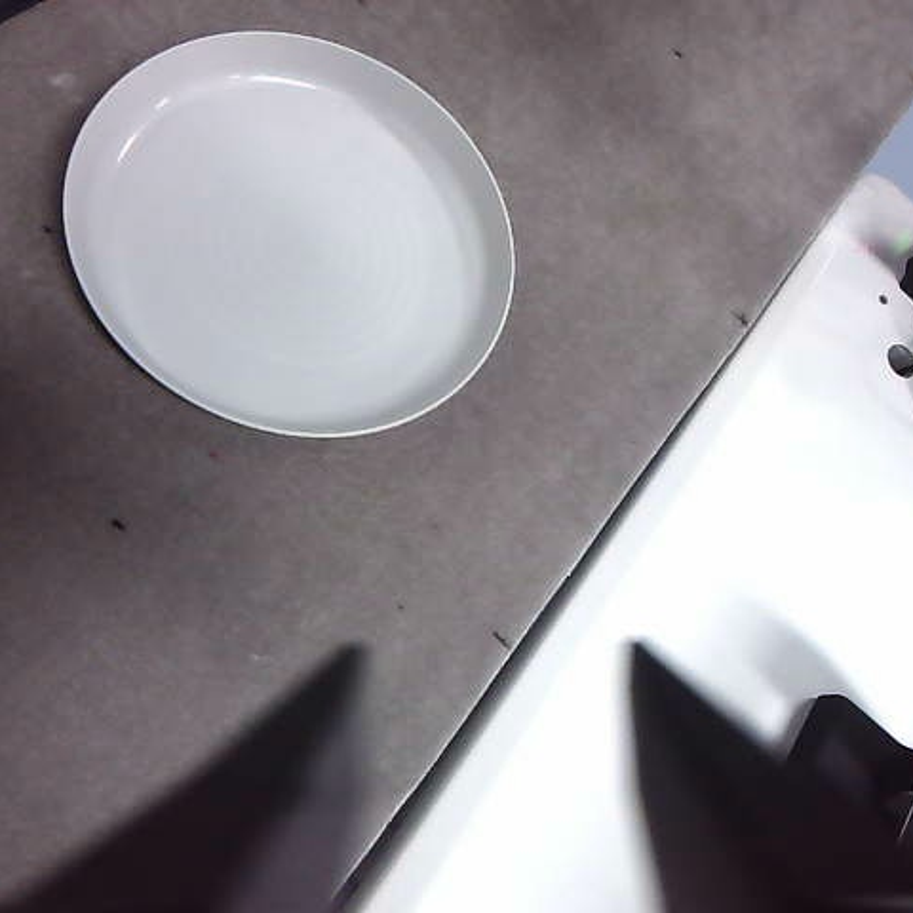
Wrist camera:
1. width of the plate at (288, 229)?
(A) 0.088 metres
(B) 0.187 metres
B
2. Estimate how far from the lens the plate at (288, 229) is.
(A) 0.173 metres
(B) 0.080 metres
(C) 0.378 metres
C
